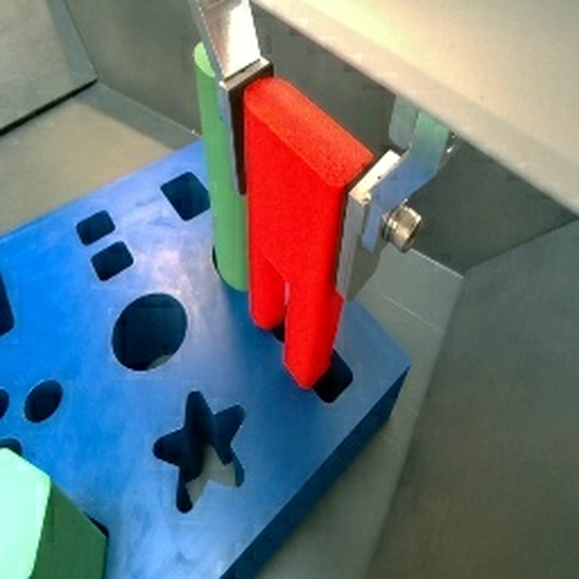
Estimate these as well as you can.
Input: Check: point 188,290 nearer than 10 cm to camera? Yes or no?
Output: no
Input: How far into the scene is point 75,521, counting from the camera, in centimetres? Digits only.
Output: 12.6
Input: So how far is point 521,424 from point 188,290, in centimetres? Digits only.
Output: 19.3
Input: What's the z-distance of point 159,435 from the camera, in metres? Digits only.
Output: 0.174
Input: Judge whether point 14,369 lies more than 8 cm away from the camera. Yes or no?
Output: yes
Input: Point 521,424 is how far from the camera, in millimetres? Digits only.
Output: 177
